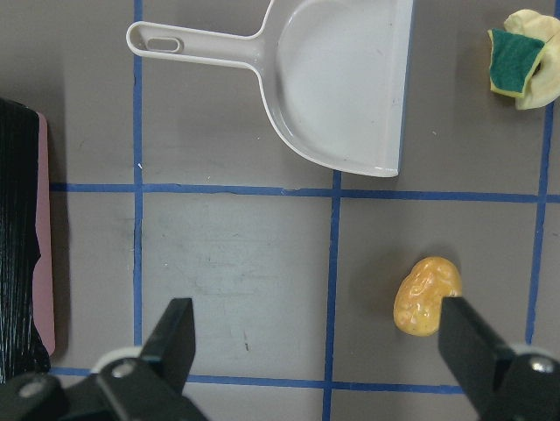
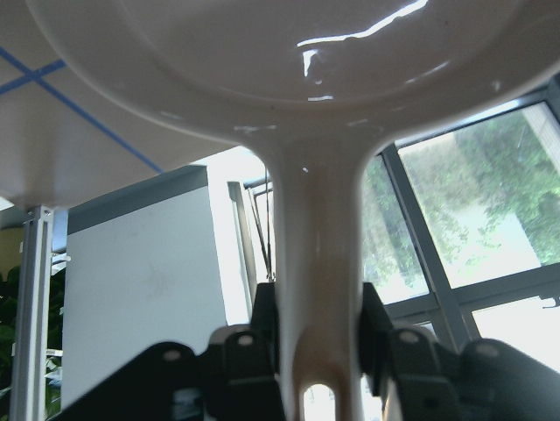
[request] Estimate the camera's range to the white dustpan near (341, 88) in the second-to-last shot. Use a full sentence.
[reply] The distance from the camera to the white dustpan near (341, 88) in the second-to-last shot is 18.5 inches.
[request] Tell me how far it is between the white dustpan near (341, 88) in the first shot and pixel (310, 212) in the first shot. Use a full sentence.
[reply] Taking depth into account, the white dustpan near (341, 88) in the first shot and pixel (310, 212) in the first shot are 5.8 inches apart.
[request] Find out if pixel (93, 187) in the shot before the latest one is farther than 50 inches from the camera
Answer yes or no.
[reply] no
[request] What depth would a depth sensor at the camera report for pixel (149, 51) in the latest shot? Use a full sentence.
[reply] The depth of pixel (149, 51) in the latest shot is 7.2 inches.
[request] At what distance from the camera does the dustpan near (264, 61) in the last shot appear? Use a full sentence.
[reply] The distance between the lens and the dustpan near (264, 61) in the last shot is 7.3 inches.
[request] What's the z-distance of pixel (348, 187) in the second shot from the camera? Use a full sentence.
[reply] Relative to the camera, pixel (348, 187) in the second shot sits at a depth of 5.5 inches.
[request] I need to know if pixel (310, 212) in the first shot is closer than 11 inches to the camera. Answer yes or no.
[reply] no
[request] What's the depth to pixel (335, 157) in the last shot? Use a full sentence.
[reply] The distance between the lens and pixel (335, 157) in the last shot is 5.6 inches.
